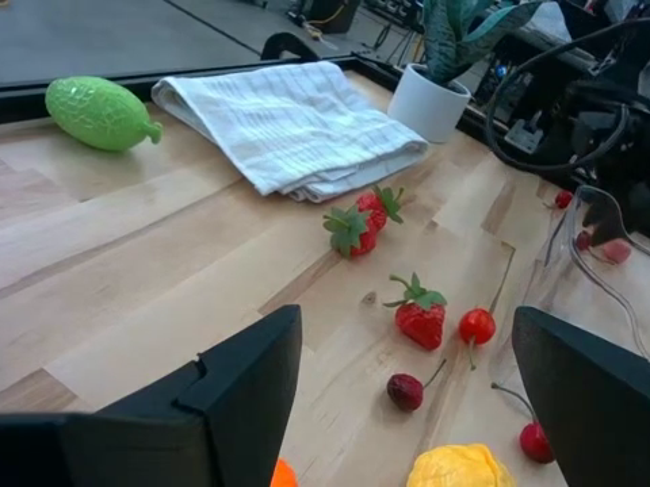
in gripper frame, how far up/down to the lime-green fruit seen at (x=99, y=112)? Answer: Up: 4.4 cm.
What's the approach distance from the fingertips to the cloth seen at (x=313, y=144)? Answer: 31.6 cm.
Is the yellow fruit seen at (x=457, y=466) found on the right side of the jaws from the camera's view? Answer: Yes.
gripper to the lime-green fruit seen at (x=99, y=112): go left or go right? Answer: Left.
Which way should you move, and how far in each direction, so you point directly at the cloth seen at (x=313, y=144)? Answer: Left: 6.2 cm and up: 1.1 cm.
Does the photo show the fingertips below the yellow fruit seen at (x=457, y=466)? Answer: No.
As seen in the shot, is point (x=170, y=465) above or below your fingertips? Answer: Below.
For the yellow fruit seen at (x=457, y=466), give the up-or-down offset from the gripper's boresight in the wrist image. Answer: Down: 9.8 cm.
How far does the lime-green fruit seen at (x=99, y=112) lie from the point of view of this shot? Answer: 29.1 cm.
